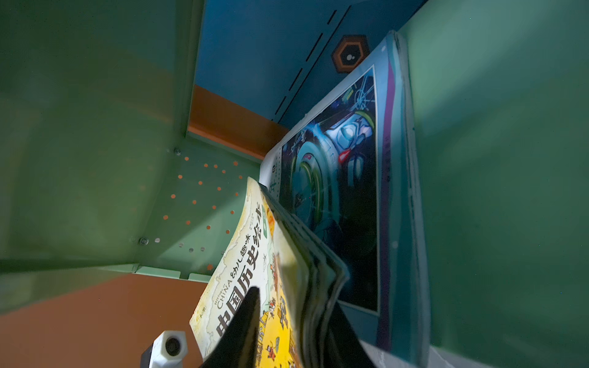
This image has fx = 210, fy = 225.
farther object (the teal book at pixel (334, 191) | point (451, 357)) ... the teal book at pixel (334, 191)
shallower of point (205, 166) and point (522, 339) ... point (522, 339)
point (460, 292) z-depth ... 0.085 metres
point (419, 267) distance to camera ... 0.096 metres
